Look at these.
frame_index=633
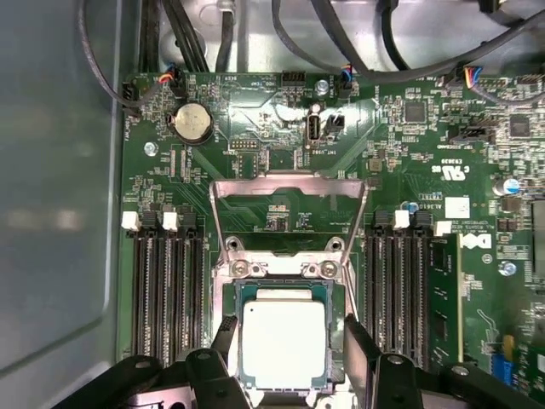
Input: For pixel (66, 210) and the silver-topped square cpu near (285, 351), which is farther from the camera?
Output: Between pixel (66, 210) and the silver-topped square cpu near (285, 351), the one lying at greater depth is the silver-topped square cpu near (285, 351).
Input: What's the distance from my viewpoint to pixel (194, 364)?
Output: From the lens, pixel (194, 364) is about 0.099 meters away.
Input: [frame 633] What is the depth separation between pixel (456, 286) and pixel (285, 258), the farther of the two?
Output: Pixel (285, 258) is more remote from the camera than pixel (456, 286) by 0.025 meters.
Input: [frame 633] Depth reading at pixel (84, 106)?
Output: The depth of pixel (84, 106) is 0.156 meters.
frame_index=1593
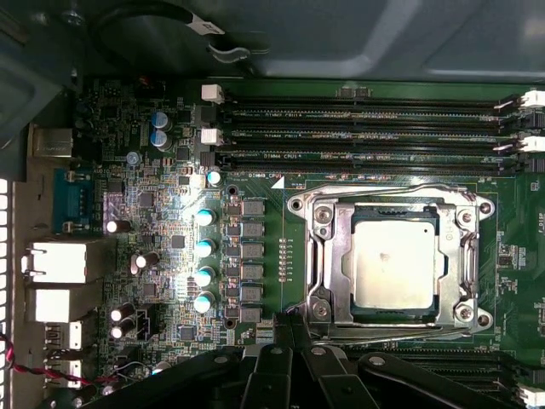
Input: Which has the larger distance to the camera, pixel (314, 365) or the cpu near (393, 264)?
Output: Comparing the cpu near (393, 264) and pixel (314, 365), the more distant object is the cpu near (393, 264).
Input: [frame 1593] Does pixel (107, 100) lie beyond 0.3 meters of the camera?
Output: no
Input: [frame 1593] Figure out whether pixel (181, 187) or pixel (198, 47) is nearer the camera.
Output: Between pixel (198, 47) and pixel (181, 187), the one that comes first in depth is pixel (198, 47).
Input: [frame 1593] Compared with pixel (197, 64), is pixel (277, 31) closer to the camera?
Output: yes
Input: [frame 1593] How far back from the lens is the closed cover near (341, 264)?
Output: The camera sees the closed cover near (341, 264) at a depth of 0.162 meters.
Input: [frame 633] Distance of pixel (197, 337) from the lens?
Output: Looking through the camera, pixel (197, 337) is about 0.179 meters away.
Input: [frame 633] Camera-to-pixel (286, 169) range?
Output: Pixel (286, 169) sits 0.185 meters from the camera.
